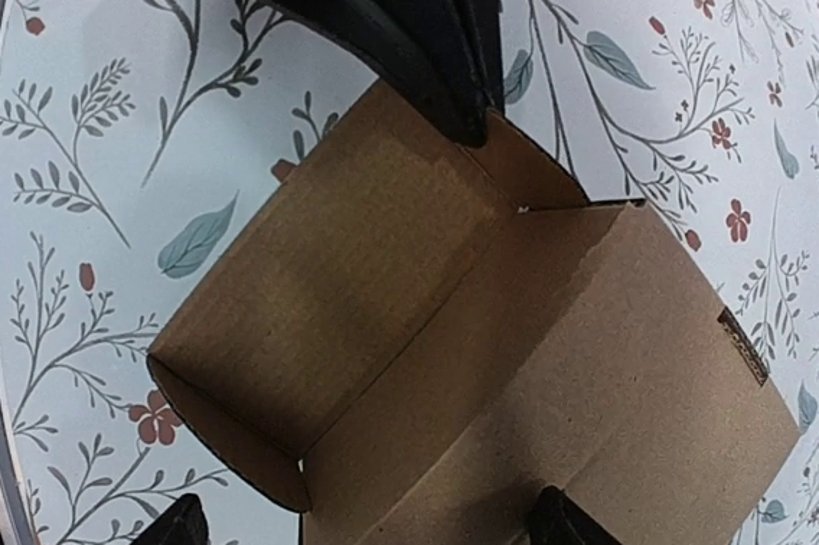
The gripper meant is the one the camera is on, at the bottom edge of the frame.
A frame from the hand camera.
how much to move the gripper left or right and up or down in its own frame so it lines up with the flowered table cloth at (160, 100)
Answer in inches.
To line the gripper up with the flowered table cloth at (160, 100) in its own frame, it should move 2.4 in left and 3.0 in up.
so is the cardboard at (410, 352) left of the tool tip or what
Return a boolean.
false
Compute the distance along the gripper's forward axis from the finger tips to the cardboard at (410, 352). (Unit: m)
Something like 0.049 m.
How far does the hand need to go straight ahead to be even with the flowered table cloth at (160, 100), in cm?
About 8.0 cm along the axis.
